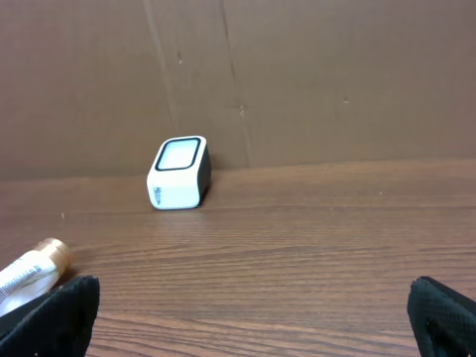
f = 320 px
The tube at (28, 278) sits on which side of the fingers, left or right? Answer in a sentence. To line up with the tube at (28, 278), the gripper must shift left.
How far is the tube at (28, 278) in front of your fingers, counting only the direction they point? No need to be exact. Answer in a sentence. The gripper's remaining advance to be level with the tube at (28, 278) is 0.21 meters.
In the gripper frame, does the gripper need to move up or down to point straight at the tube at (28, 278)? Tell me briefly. It's down.
